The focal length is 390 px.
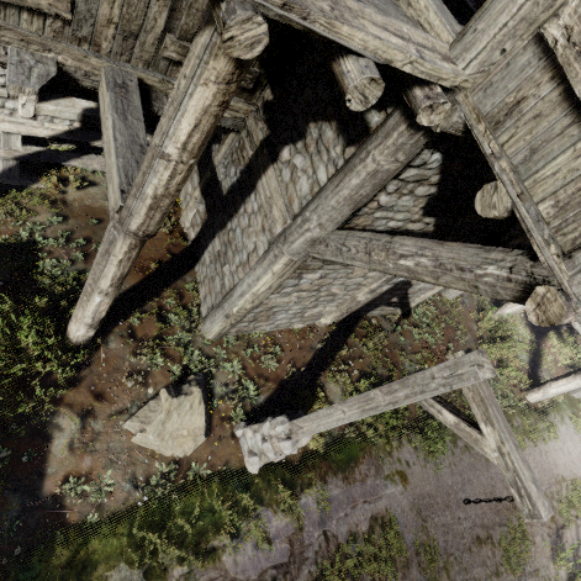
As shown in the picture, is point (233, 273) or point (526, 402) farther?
point (526, 402)

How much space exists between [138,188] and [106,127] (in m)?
1.60

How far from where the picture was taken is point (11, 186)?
26.1ft

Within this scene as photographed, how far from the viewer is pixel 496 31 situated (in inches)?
121

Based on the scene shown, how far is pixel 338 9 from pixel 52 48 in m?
3.99

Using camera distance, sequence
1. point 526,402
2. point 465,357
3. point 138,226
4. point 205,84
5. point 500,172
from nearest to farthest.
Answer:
point 205,84 < point 500,172 < point 465,357 < point 138,226 < point 526,402

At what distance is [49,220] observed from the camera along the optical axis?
25.7 ft

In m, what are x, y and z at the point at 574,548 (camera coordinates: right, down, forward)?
(6.64, 5.96, 9.54)

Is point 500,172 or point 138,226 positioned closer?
point 500,172

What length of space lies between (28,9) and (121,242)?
9.31 ft

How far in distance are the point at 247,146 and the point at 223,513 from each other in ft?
19.5

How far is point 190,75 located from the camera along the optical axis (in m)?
2.88

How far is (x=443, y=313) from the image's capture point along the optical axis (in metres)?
11.4

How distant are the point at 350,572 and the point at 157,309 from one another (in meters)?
5.70

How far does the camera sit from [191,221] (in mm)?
8631

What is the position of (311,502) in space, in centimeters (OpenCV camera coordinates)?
(39, 367, 727)

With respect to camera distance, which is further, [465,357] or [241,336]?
[241,336]

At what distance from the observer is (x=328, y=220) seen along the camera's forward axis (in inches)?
197

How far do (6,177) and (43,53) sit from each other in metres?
4.13

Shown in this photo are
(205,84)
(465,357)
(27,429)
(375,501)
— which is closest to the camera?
(205,84)

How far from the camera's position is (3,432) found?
614 cm

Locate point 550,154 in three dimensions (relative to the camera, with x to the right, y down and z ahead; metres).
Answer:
(2.08, -1.09, 2.99)

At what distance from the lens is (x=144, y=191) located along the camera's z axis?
12.7 feet
